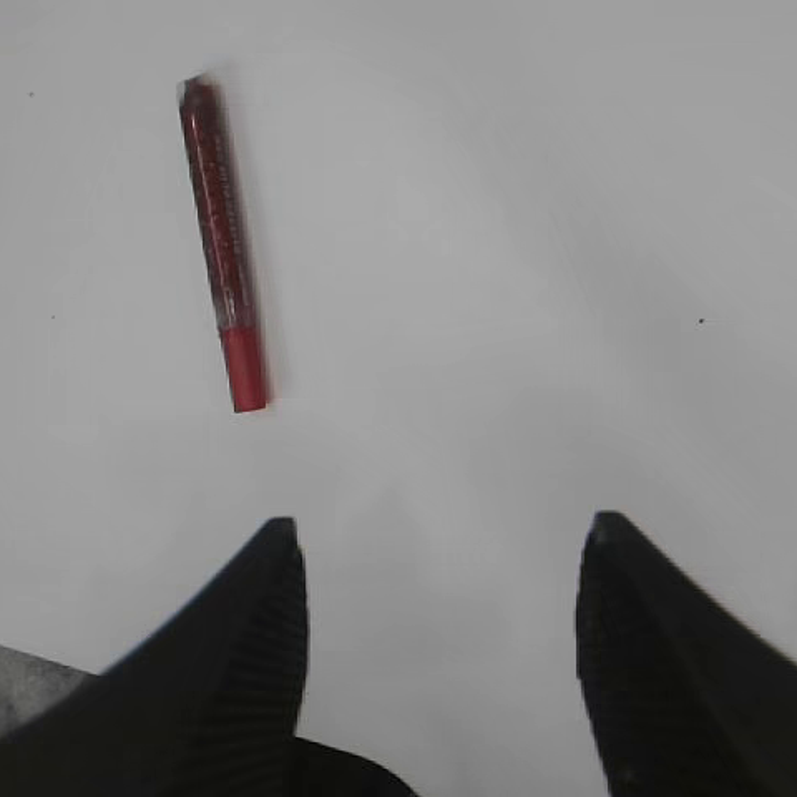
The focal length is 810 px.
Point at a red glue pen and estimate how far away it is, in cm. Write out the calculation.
Position in the image: (224, 241)
Opposite edges: (195, 76), (254, 410)
Size in pixels = √((254 − 195)² + (410 − 76)²) = 339 px
Actual size ≈ 12.9 cm
Depth = focal length × actual size ÷ size in pixels = 810 × 12.9 ÷ 339 = 30.8 cm
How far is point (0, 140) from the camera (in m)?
0.343
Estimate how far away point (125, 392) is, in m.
0.338
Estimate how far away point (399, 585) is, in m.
0.320
